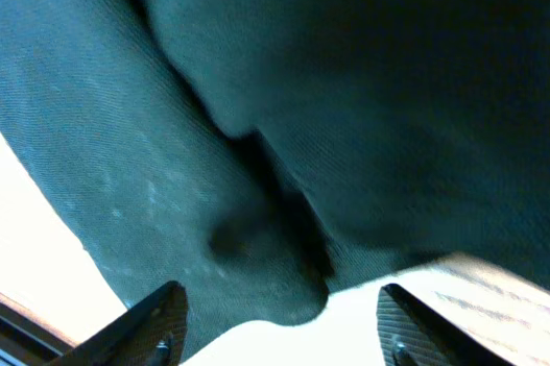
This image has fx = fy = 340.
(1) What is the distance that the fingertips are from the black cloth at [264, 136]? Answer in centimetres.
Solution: 4.7 cm
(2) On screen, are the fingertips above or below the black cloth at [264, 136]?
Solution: below
